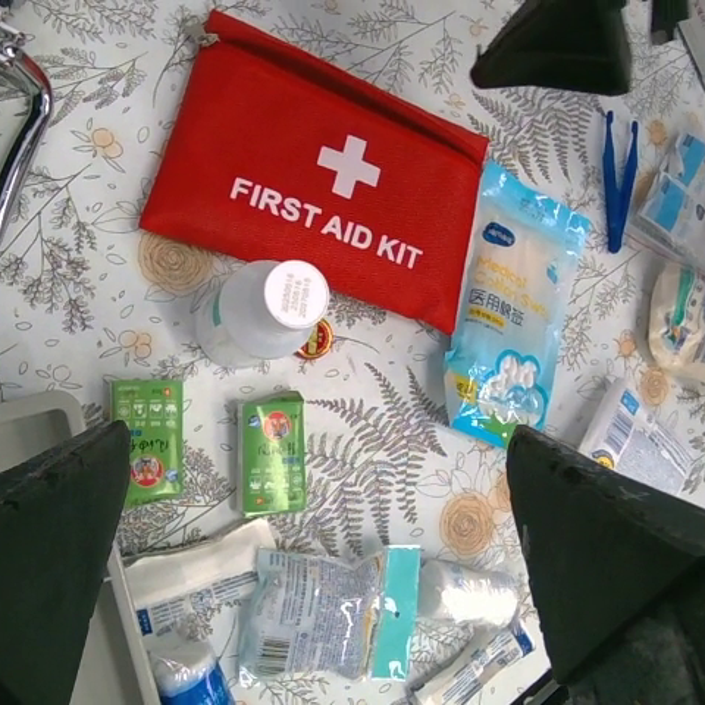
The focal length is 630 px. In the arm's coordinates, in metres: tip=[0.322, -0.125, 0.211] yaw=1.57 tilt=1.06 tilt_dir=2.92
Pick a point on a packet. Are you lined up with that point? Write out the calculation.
Packet: at (528, 238)
Where the gripper would land if lowered straight down: (185, 445)
Gap right in the image: about 0.228 m
Gap up in the image: about 0.140 m
Image right, in the arm's axes = (cos(yaw), sin(yaw)) = (cos(1.57), sin(1.57)) = (0.001, 1.000)
Image up, in the arm's axes = (-sin(yaw), cos(yaw)) = (-1.000, 0.001)
Move = gap right * image right + gap up * image up = 0.228 * (0.001, 1.000) + 0.140 * (-1.000, 0.001) = (-0.140, 0.228) m
New position = tip + move = (0.322, -0.125) + (-0.140, 0.228) = (0.182, 0.103) m
Length of the move = sqrt((-0.140)^2 + 0.228^2) = 0.268 m
Lined up (within 0.02 m)? 0.268 >= 0.02, so no
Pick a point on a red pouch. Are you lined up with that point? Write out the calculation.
Red pouch: at (316, 172)
Where the gripper would land if lowered straight down: (185, 445)
Gap right in the image: about 0.065 m
Gap up in the image: about 0.150 m
Image right, in the arm's axes = (cos(yaw), sin(yaw)) = (cos(1.57), sin(1.57)) = (0.001, 1.000)
Image up, in the arm's axes = (-sin(yaw), cos(yaw)) = (-1.000, 0.001)
Move = gap right * image right + gap up * image up = 0.065 * (0.001, 1.000) + 0.150 * (-1.000, 0.001) = (-0.150, 0.065) m
New position = tip + move = (0.322, -0.125) + (-0.150, 0.065) = (0.172, -0.060) m
Length of the move = sqrt((-0.150)^2 + 0.065^2) = 0.163 m
Lined up (within 0.02 m)? 0.163 >= 0.02, so no
